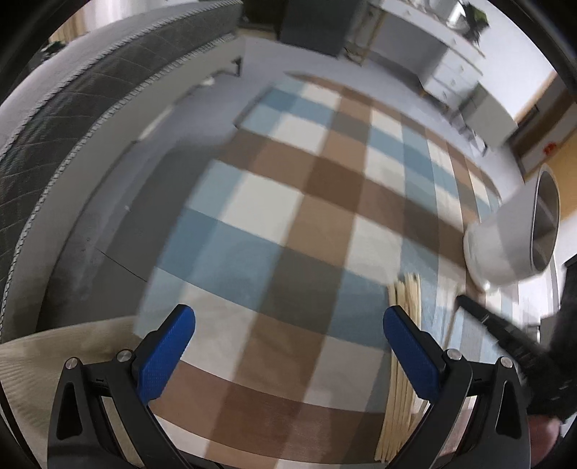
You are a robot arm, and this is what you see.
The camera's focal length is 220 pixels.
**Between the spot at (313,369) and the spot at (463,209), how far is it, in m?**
0.340 meters.

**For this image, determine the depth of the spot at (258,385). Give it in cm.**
15.3 centimeters.

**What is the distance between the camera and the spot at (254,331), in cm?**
16.9 centimeters.

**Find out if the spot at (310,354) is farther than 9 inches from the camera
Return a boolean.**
False

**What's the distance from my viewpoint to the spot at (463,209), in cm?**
28.3 centimeters.

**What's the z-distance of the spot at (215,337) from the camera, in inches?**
6.4 inches.

